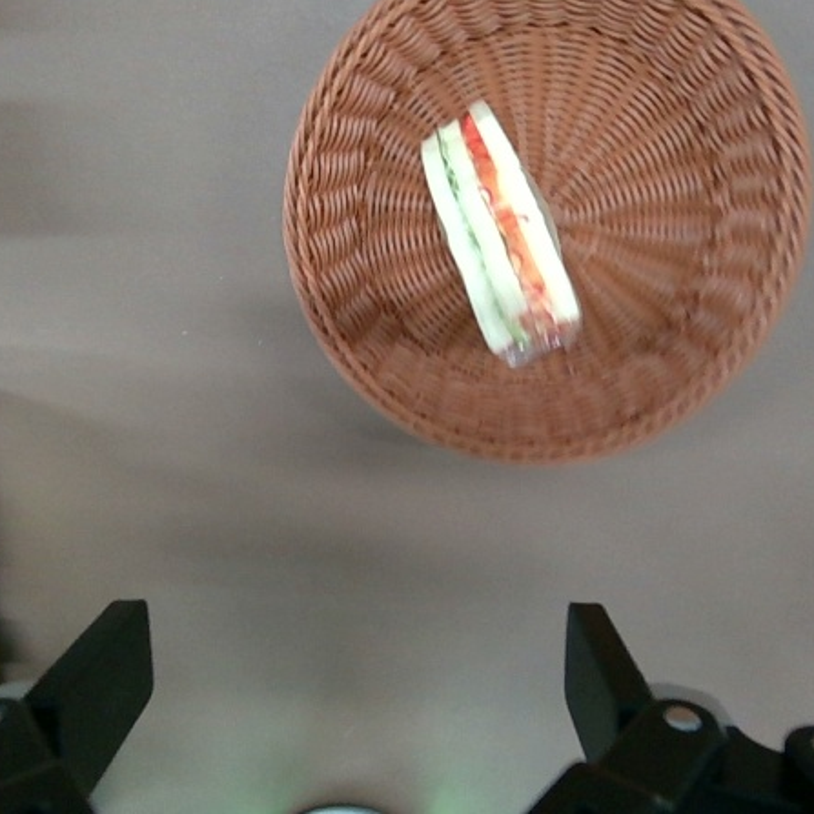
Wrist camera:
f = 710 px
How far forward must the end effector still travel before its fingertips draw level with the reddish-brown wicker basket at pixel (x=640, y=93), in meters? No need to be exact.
0.28 meters forward.
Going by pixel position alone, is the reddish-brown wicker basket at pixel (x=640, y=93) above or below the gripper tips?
The reddish-brown wicker basket at pixel (x=640, y=93) appears above the gripper tips in the photo.
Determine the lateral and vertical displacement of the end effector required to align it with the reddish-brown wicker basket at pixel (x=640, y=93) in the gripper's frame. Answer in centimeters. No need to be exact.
Move 14 centimeters to the right and 18 centimeters up.
